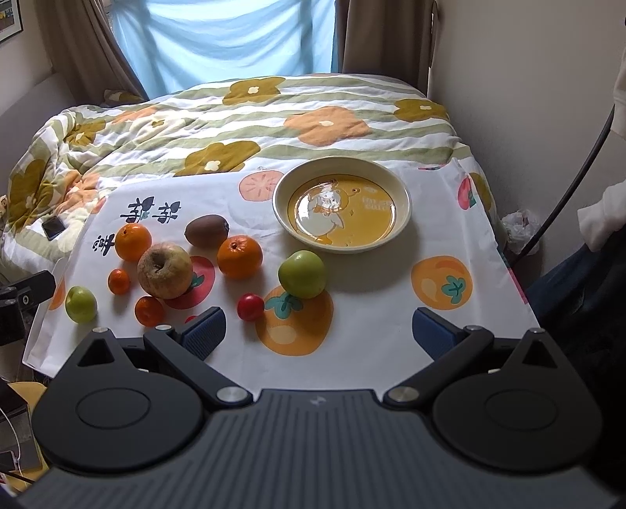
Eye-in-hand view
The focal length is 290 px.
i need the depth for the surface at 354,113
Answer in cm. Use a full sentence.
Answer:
From the look of it, the surface at 354,113 is 102.0 cm from the camera.
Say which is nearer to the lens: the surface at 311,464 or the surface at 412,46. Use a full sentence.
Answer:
In this photo, of the surface at 311,464 and the surface at 412,46, the one closer to the camera is the surface at 311,464.
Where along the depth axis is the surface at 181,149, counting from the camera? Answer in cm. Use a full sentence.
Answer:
From the viewpoint of this photo, the surface at 181,149 is 93.8 cm away.
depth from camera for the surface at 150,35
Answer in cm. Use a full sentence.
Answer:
Seen from the camera, the surface at 150,35 lies at a depth of 118.8 cm.
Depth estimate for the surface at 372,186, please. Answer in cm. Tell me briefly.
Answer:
The surface at 372,186 sits 47.0 cm from the camera.
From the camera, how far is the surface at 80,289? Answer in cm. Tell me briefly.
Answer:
The surface at 80,289 is at a depth of 30.5 cm.
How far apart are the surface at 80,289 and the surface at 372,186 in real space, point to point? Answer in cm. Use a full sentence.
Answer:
The surface at 372,186 lies at a distance from the surface at 80,289 of about 48.1 cm.
